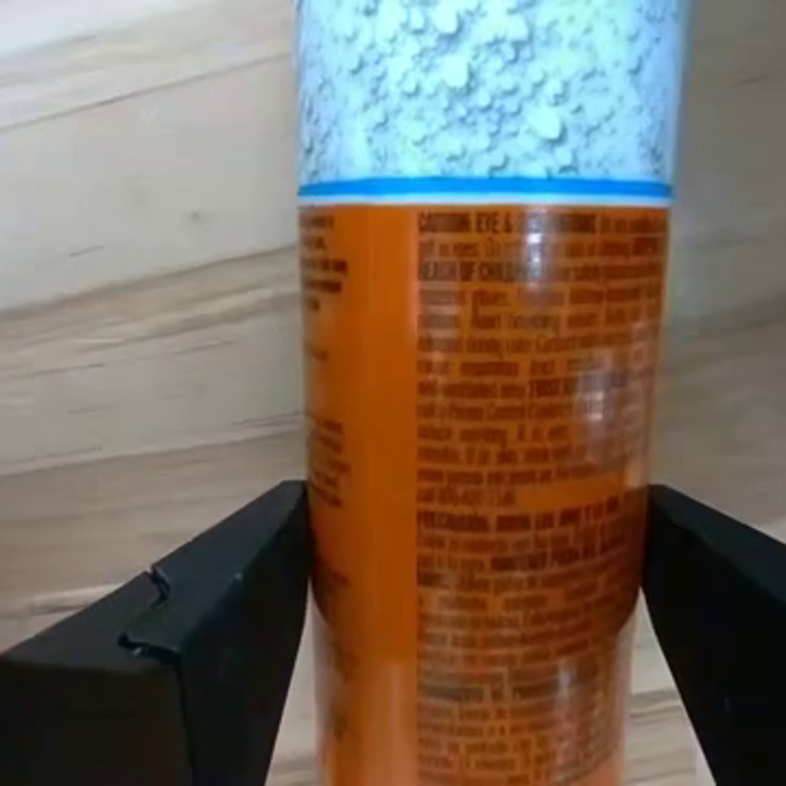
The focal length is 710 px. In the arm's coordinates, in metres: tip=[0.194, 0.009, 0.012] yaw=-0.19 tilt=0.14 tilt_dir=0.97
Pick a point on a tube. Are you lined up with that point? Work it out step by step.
Tube: pixel (487, 544)
Going straight down, the gripper lands at: (490, 522)
Gap right in the picture ≈ -0.004 m
Gap up in the picture ≈ 0.008 m, ignoring height (the point only appears below the landing spot because of the viewpoint)
Picture right, in the arm's axes = (cos(yaw), sin(yaw)) = (cos(-0.19), sin(-0.19)) = (0.982, -0.189)
Picture up, in the arm's axes = (-sin(yaw), cos(yaw)) = (0.189, 0.982)
Move = gap right × picture right + gap up × picture up = -0.004 × (0.982, -0.189) + 0.008 × (0.189, 0.982) = (-0.002, 0.009) m
New position = tip + move = (0.194, 0.009) + (-0.002, 0.009) = (0.192, 0.018) m
Distance to move = √((-0.002)² + 0.009²) = 0.009 m
Lined up (within 0.02 m)? 0.009 < 0.02, so yes
